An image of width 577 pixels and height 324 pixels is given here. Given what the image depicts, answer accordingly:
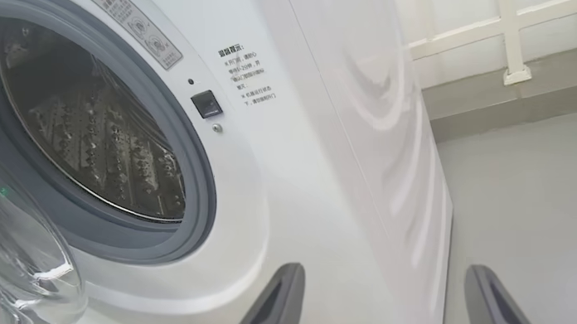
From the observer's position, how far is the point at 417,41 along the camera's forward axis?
123.1 cm

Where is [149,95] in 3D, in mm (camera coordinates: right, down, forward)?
(-122, -56, 417)

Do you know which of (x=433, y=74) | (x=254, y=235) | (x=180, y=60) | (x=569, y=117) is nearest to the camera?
(x=180, y=60)

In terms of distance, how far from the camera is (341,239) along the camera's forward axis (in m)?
0.404

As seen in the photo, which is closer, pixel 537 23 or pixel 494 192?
pixel 494 192

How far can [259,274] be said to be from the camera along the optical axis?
0.470 meters

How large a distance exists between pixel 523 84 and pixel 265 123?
98.6 cm

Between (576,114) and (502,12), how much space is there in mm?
335

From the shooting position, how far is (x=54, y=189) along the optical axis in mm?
635

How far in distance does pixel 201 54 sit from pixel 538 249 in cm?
62.3

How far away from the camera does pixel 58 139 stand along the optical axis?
26.53 inches

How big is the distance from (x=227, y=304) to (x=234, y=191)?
173 mm

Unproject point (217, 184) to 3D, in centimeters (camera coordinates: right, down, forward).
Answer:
(-7.3, 2.5, 45.2)

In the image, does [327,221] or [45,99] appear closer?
[327,221]

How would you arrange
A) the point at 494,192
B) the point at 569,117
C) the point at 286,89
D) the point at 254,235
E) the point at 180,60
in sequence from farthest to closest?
the point at 569,117 > the point at 494,192 > the point at 254,235 > the point at 180,60 > the point at 286,89

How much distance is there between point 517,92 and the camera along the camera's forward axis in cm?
105.0

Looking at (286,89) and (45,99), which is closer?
(286,89)

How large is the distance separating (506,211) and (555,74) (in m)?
0.521

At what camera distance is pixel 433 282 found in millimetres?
588

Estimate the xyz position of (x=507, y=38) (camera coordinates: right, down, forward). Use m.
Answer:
(0.590, -0.341, 1.091)

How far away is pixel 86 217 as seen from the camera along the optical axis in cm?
62.5

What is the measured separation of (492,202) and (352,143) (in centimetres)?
55.4

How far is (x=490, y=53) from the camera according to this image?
1.191m
